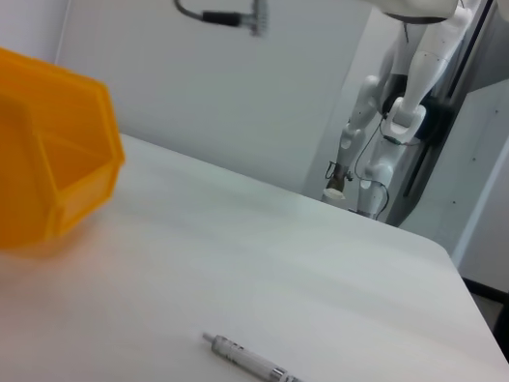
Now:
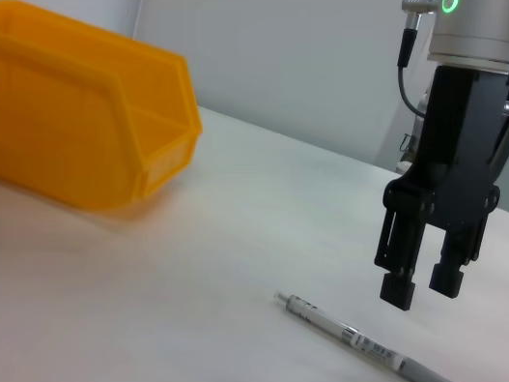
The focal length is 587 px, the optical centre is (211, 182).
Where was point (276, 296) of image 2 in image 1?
[201, 337]
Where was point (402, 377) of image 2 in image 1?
out of view
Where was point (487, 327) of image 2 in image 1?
[413, 360]
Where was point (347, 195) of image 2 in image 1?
[274, 226]
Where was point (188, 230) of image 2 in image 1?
[109, 268]
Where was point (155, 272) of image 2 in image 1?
[70, 316]
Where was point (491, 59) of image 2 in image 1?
moved
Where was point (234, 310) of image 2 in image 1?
[155, 355]
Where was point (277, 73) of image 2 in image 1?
[204, 103]
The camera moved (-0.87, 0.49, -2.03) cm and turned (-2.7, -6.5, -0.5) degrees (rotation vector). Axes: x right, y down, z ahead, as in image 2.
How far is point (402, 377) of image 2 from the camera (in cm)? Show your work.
In image 1: out of view, so can't triangulate
Estimated depth ≈ 38.6 cm
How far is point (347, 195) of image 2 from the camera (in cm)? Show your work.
In image 1: (274, 226)
Lens distortion: small
Without the rotation = (274, 226) rotated by (2.7, 6.5, 0.5) degrees = (342, 200)
Shift in x = 342 - 347 = -5 px, too small to triangulate
Estimated depth ≈ 67.8 cm
